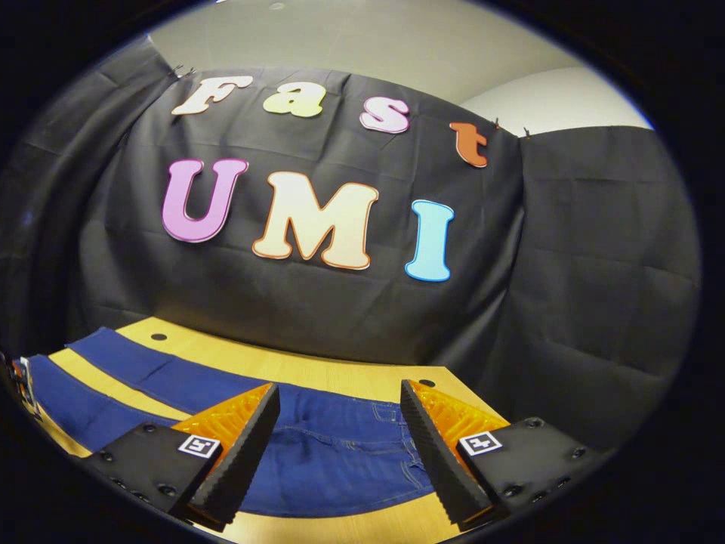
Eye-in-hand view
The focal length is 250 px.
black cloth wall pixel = column 327, row 302
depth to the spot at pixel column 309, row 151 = 23.8 in
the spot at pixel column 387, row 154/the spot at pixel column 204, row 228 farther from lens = The spot at pixel column 387, row 154
